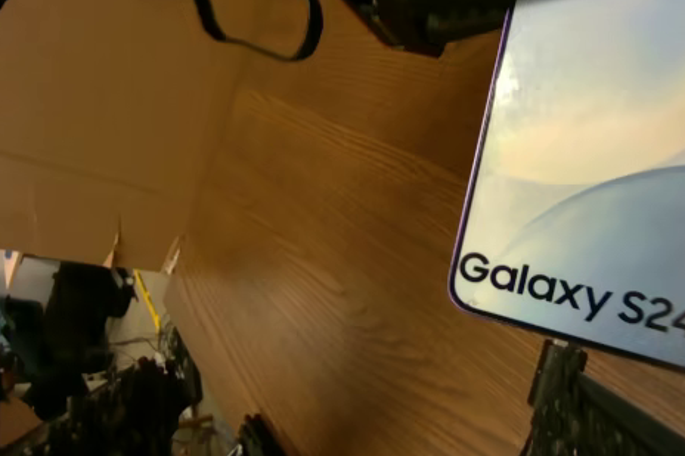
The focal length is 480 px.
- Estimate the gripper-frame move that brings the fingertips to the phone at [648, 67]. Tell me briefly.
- Move 7.6 cm right, 5.3 cm up and 6.1 cm forward.
